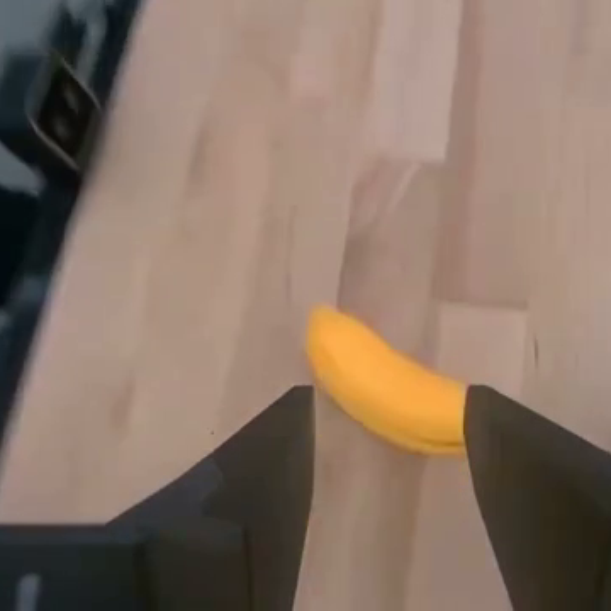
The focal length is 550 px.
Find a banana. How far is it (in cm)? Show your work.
Position in the image: (408, 401)
Opposite edges: (362, 423), (403, 354)
Span in the image = sqrt((403 - 362)**2 + (423 - 354)**2) = 80 px
Actual span ~ 3.3 cm
Depth = focal length * actual span / span in the image = 550 * 3.3 / 80 = 22.7 cm
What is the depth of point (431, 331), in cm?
26.3
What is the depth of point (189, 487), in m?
0.065
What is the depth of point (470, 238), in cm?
27.6
